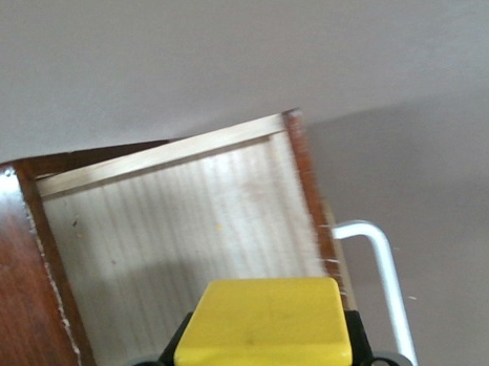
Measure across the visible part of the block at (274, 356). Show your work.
Actual span ≈ 5.1 cm
Endpoints: (173, 359), (351, 354)
Span in the image = √((351 - 173)² + (359 - 354)²) = 178 px
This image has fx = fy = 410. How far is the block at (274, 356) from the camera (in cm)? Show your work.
Distance from the camera = focal length × actual span / span in the image = 410 × 5.1 / 178 = 11.7 cm
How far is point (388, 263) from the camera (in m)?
0.270
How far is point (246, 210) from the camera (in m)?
0.257
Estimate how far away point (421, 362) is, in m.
0.426
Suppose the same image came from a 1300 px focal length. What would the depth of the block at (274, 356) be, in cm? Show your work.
Distance from the camera = focal length × actual span / span in the image = 1300 × 5.1 / 178 = 37.2 cm
